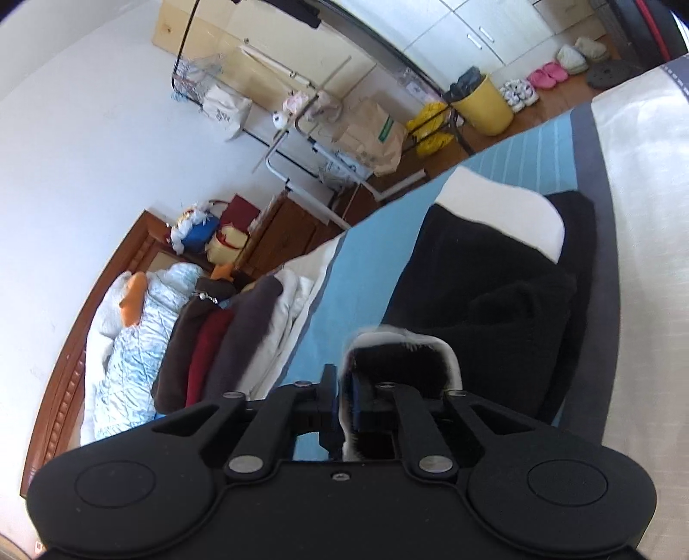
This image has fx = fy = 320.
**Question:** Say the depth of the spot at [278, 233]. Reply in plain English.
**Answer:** Estimated at 1.3 m.

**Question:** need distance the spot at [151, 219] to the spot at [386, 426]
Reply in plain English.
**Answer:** The distance is about 1.6 m.

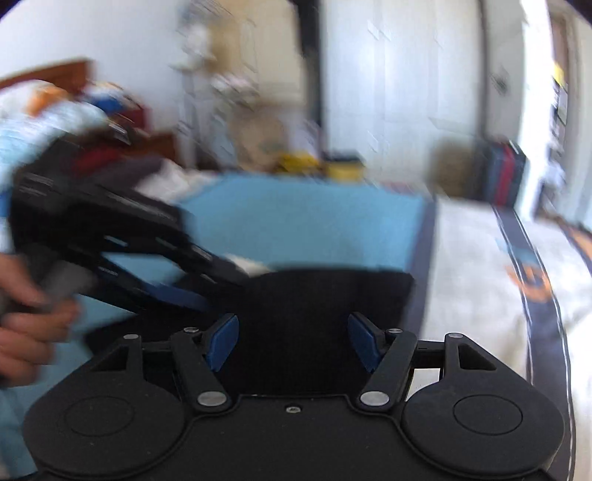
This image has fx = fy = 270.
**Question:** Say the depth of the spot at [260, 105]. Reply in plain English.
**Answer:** Estimated at 1.8 m.

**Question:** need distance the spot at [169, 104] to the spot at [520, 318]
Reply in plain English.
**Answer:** The distance is about 2.0 m.

